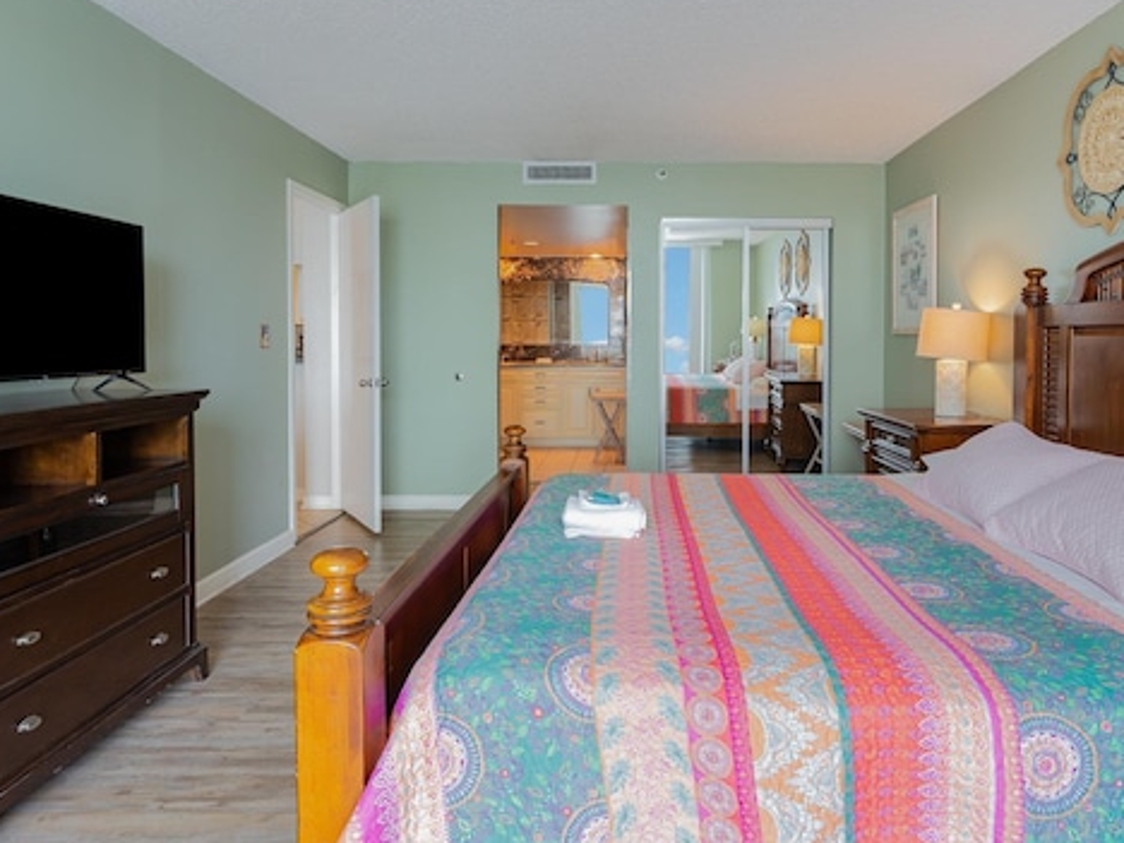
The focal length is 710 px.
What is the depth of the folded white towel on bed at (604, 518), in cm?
200.8
